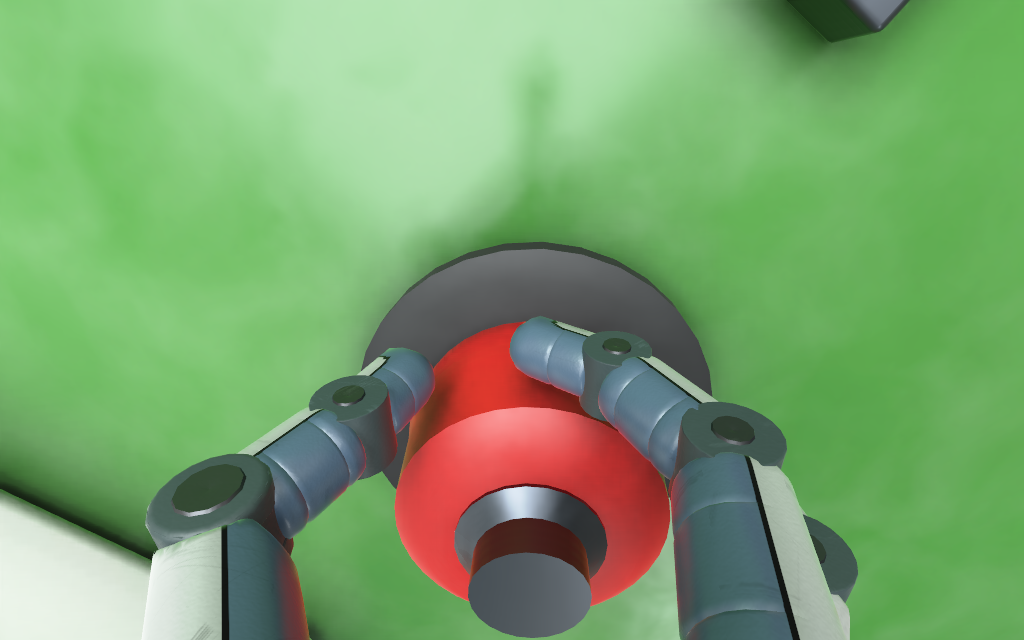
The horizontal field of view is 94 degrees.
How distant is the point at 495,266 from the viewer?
13.8 cm

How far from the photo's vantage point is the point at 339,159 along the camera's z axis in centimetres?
13.7

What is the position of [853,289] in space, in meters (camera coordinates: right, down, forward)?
(0.102, -0.009, 0.145)

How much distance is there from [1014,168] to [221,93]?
8.46 inches

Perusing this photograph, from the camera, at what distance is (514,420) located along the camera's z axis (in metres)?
0.106

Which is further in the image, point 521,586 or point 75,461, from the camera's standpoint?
point 75,461

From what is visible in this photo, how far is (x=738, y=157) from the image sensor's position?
132 mm

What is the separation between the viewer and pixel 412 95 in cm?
12.9

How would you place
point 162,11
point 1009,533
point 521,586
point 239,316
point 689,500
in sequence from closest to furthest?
point 689,500
point 521,586
point 162,11
point 239,316
point 1009,533

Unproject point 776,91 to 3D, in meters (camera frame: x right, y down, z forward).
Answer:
(0.068, -0.059, 0.125)

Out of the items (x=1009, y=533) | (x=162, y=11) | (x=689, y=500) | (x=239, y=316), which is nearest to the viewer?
(x=689, y=500)

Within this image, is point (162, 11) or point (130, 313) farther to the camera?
point (130, 313)

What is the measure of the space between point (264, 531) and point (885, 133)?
16.7 centimetres

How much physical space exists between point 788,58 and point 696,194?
0.125 ft

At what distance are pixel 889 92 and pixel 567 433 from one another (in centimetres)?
12.0

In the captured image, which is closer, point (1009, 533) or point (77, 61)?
point (77, 61)

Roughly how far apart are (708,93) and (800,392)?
100 mm

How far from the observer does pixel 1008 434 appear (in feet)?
0.533

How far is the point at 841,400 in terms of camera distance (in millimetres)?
160

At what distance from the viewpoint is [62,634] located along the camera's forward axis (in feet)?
0.541

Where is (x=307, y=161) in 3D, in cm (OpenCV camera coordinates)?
(-5.8, -4.5, 13.7)

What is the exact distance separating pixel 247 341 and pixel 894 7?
0.193m

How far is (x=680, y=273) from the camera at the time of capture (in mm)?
146
